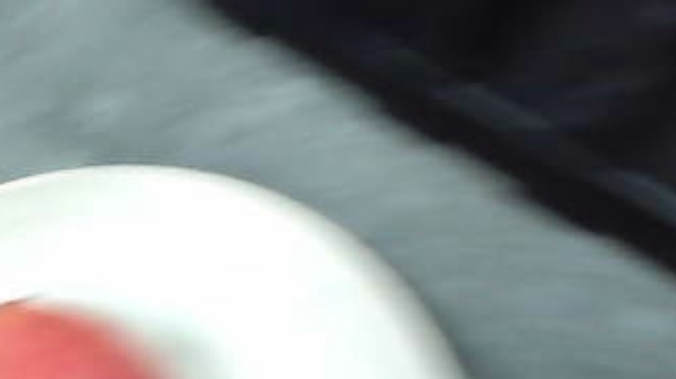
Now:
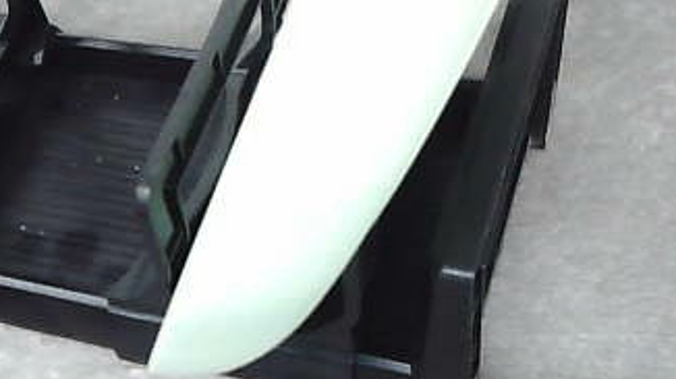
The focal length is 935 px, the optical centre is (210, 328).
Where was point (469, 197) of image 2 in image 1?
out of view
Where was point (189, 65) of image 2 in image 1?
out of view
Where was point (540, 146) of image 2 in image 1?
out of view
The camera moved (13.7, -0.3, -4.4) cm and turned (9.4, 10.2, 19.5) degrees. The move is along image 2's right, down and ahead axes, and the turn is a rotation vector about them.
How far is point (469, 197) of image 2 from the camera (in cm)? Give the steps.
Match in image 1: out of view, so can't triangulate
Depth by eye ≈ 20.4 cm
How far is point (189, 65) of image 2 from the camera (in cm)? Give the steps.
Match in image 1: out of view, so can't triangulate
Depth by eye ≈ 32.7 cm
